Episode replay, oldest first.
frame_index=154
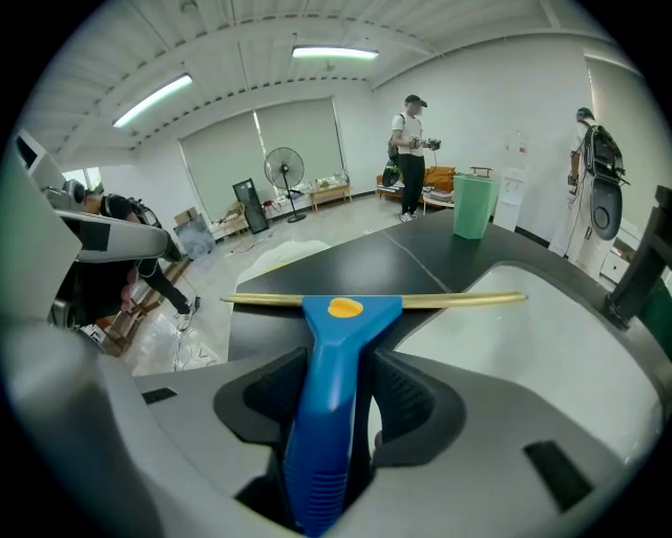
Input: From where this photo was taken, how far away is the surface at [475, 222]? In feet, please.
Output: 0.7
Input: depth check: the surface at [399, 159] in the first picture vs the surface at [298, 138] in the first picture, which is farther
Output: surface at [298, 138] in the first picture
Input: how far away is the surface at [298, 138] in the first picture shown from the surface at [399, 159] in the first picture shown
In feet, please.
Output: 8.9
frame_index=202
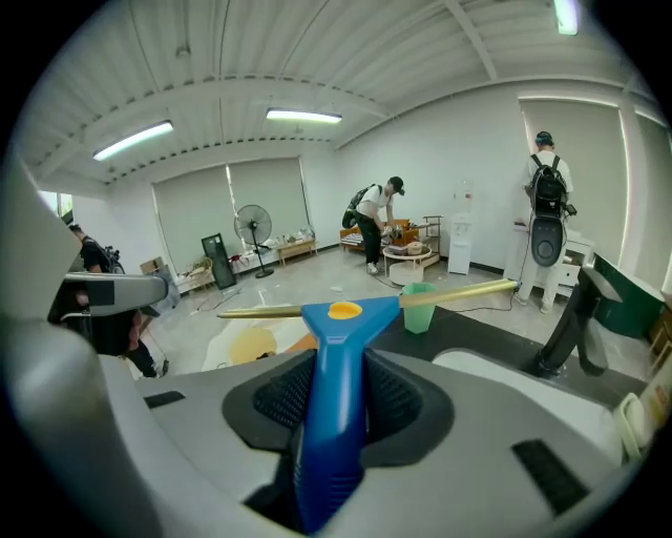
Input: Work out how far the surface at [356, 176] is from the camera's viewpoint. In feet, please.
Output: 12.4
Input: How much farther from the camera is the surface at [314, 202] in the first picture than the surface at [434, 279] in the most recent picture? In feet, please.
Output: 4.8
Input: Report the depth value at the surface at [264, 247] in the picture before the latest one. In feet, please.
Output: 8.1
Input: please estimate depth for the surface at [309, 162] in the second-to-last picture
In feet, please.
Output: 11.1
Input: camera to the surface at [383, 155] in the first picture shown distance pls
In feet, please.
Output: 12.2
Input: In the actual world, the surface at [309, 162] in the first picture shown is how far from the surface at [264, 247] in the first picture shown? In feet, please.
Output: 8.2
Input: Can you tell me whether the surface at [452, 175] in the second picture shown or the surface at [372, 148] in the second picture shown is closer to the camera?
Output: surface at [452, 175] in the second picture shown
